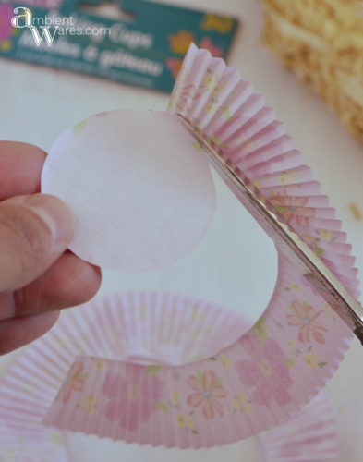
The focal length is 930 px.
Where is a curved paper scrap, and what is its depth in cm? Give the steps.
Position in the image: (287, 317)
Edges: (204, 444), (271, 112)
Apparent span = sqrt((271 - 204)^2 + (444 - 112)^2) = 339 px
Physical span ≈ 9.7 cm
Distance from the camera = focal length * physical span / apparent span = 930 * 9.7 / 339 = 26.6 cm
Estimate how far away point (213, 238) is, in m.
0.363
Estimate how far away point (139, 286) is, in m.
0.357
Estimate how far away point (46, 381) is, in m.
0.332
